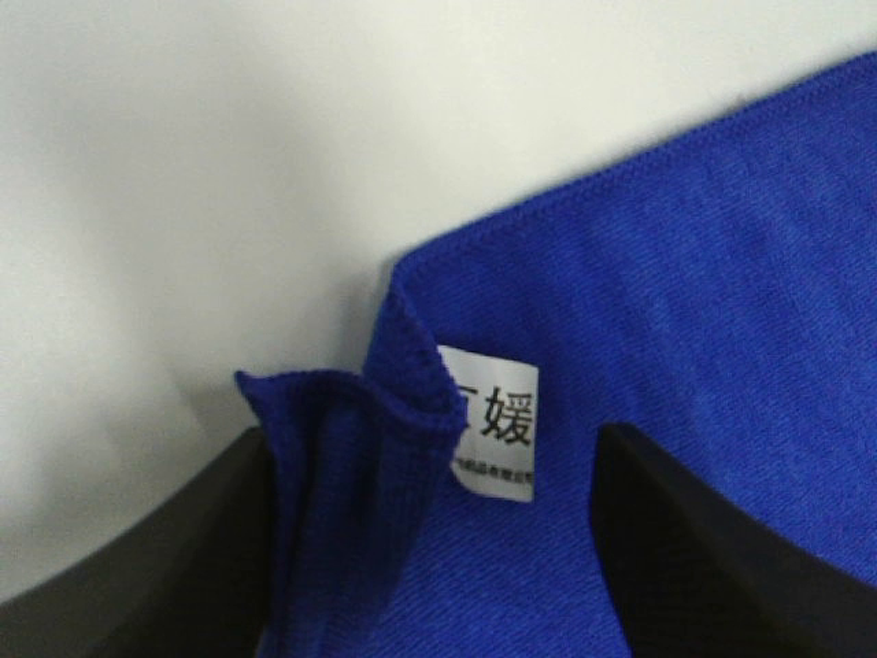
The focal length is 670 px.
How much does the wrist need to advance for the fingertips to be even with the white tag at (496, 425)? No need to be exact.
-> 1 centimeter
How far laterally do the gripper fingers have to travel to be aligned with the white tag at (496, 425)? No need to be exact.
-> 1 centimeter right
